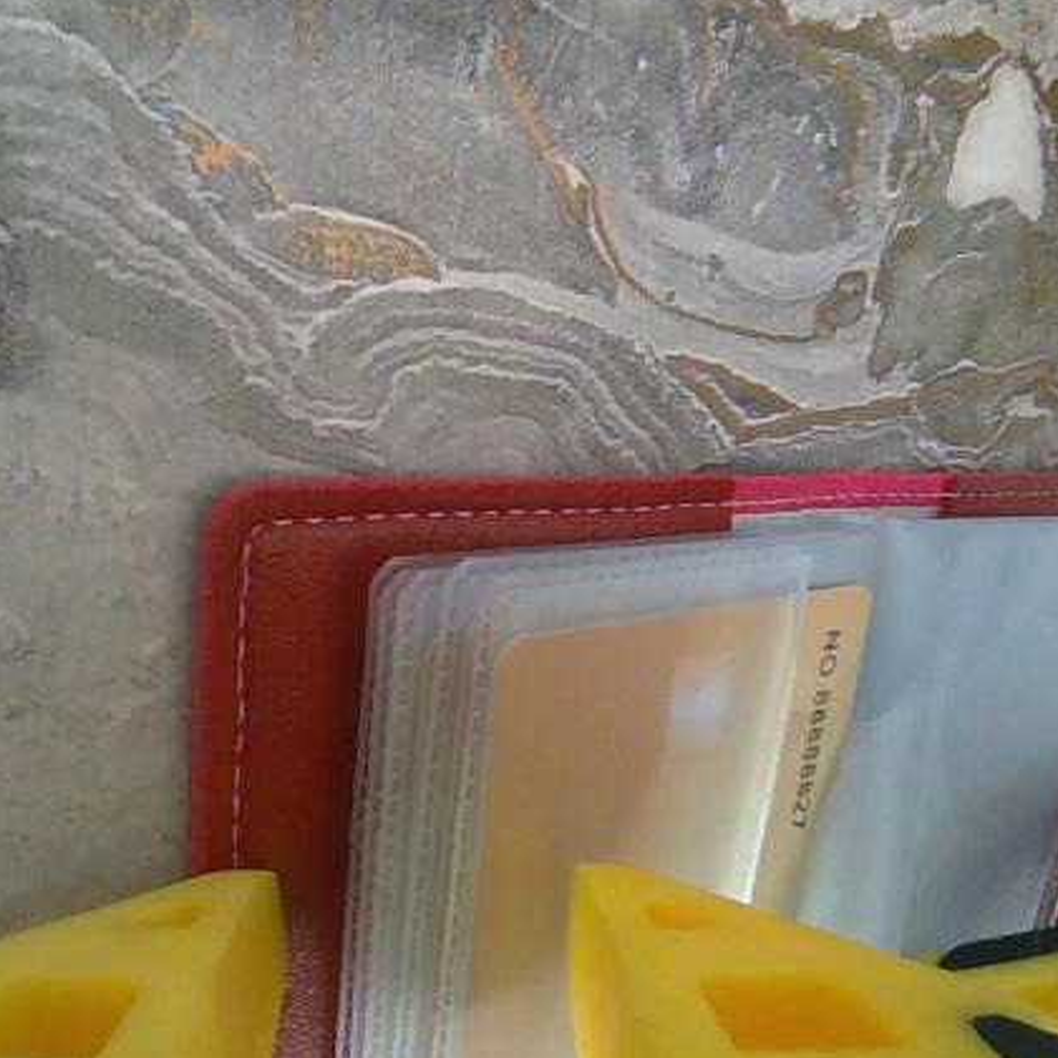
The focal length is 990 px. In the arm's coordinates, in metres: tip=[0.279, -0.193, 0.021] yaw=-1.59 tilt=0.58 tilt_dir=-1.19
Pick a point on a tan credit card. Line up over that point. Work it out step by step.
Tan credit card: at (837, 610)
Going straight down, the gripper lands at: (419, 919)
Offset right in the image ≈ 0.057 m
Offset up in the image ≈ 0.021 m
Image right, in the arm's axes = (cos(yaw), sin(yaw)) = (cos(-1.59), sin(-1.59)) = (-0.019, -1.000)
Image up, in the arm's axes = (-sin(yaw), cos(yaw)) = (1.000, -0.019)
Move = offset right × image right + offset up × image up = 0.057 × (-0.019, -1.000) + 0.021 × (1.000, -0.019) = (0.020, -0.057) m
Goal = tip + move = (0.279, -0.193) + (0.020, -0.057) = (0.299, -0.250) m
Length of the move = √(0.020² + (-0.057)²) = 0.060 m
Lined up to begin with (within 0.02 m)? 0.060 ≥ 0.02, so no
